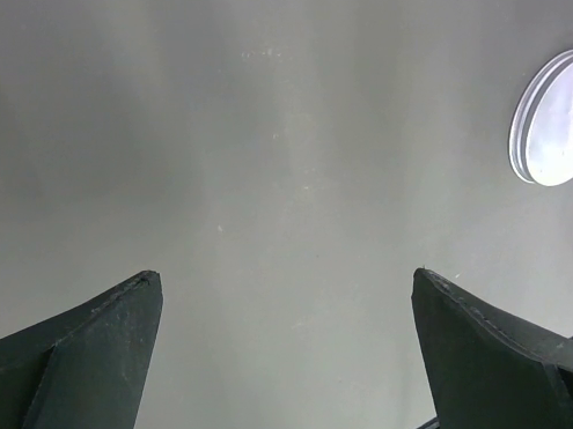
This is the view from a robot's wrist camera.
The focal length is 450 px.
1. Under 30 cm from the camera, the point at (244, 158)? Format: JSON
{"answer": true}
2. Let me know the depth of the point at (39, 318). I need it in centimeters. Format: JSON
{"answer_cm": 18.7}
3. camera to the point at (490, 316) distance pls
I need it in centimeters. Format: JSON
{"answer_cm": 10.1}
4. At what distance from the camera does the point at (351, 108) appear? I need it in centimeters. Format: JSON
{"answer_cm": 21.6}
5. Work out how far the point at (155, 182) is from the camera's viewpoint. I need it in centimeters. Format: JSON
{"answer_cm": 18.7}
6. What distance is there between the point at (351, 108) and the point at (490, 316)? I need it in centimeters. Format: JSON
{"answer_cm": 13.7}
7. please estimate depth for the point at (2, 279)
I need it in centimeters. Format: JSON
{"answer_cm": 17.4}
8. Say the depth of the point at (551, 117). I need it in centimeters. Format: JSON
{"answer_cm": 27.6}
